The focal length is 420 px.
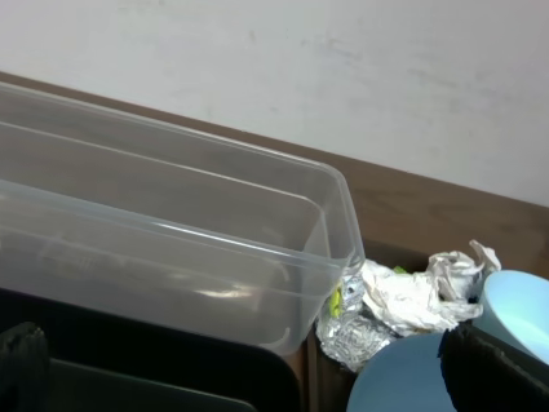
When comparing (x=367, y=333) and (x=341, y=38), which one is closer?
(x=367, y=333)

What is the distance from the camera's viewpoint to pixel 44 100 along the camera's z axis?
321 mm

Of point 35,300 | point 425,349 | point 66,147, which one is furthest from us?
point 66,147

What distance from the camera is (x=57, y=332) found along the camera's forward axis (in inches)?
9.34

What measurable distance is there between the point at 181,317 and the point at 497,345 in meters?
0.24

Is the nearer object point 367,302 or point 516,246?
point 367,302

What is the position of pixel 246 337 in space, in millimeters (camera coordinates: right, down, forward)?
(-21, 94, 299)

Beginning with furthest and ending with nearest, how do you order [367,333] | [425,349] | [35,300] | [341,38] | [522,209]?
[522,209] > [341,38] > [367,333] > [425,349] > [35,300]

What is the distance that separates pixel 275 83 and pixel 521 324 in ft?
1.29

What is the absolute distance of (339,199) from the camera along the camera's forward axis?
309 millimetres

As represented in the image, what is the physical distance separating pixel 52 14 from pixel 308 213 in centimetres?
43.9

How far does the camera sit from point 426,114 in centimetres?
59.5

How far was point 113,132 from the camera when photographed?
1.096 feet

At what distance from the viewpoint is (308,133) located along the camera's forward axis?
1.998 feet

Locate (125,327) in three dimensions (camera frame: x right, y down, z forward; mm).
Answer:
(-85, 70, 236)

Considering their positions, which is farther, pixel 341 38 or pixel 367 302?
pixel 341 38

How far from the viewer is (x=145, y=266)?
0.26 m

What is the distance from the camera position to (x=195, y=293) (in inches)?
11.03

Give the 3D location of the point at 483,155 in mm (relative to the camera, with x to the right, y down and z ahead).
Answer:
(303, -73, 630)

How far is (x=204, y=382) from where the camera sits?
0.829 ft

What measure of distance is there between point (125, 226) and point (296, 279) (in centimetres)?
10.9

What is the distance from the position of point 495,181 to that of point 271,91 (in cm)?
36.4

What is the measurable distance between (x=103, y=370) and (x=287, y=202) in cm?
18.8
